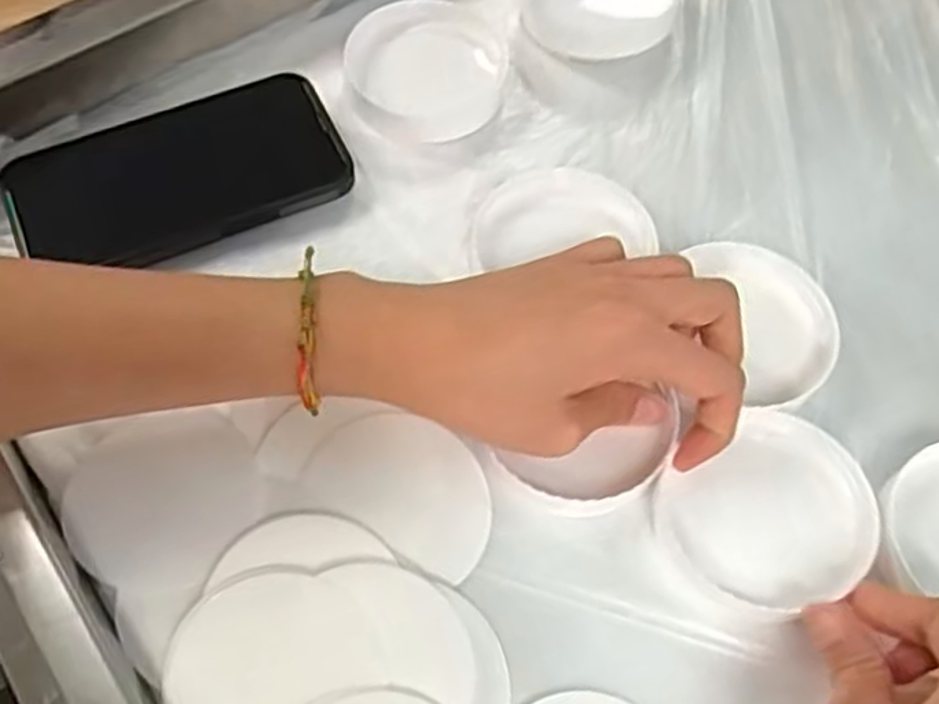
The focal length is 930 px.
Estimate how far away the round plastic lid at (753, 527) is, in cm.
34.9
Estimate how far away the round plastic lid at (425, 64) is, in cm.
45.3
